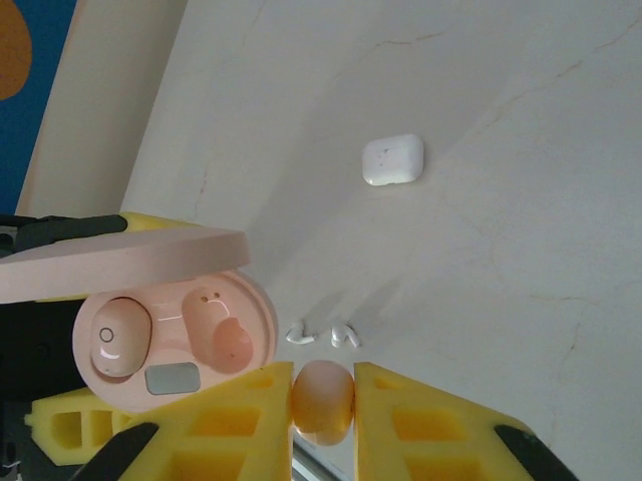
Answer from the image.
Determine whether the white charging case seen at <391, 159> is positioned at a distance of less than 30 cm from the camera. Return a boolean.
False
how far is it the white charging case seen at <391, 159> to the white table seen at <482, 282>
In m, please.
0.132 m
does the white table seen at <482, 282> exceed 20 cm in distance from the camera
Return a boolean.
True
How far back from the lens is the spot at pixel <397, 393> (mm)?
74 mm
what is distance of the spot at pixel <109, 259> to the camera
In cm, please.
7.5 cm
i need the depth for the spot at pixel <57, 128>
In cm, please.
60.8 cm
